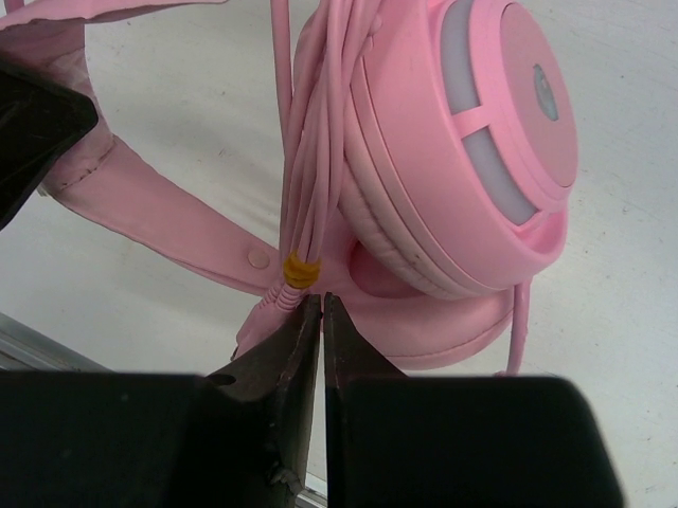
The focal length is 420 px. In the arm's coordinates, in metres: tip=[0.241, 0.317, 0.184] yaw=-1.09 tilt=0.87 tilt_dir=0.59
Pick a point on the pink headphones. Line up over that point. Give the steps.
Pink headphones: pixel (427, 121)
Going straight down, the gripper lands at: (360, 277)
Offset right in the picture ≈ 0.034 m
Offset up in the picture ≈ 0.052 m
Picture right, in the arm's axes = (cos(yaw), sin(yaw)) = (cos(-1.09), sin(-1.09)) = (0.462, -0.887)
Picture up, in the arm's axes = (-sin(yaw), cos(yaw)) = (0.887, 0.462)
Move = offset right * picture right + offset up * picture up = 0.034 * (0.462, -0.887) + 0.052 * (0.887, 0.462) = (0.062, -0.006) m
Goal = tip + move = (0.241, 0.317) + (0.062, -0.006) = (0.303, 0.311) m
Length of the move = sqrt(0.062^2 + (-0.006)^2) = 0.062 m
Lined up already (within 0.02 m)? 0.062 >= 0.02, so no
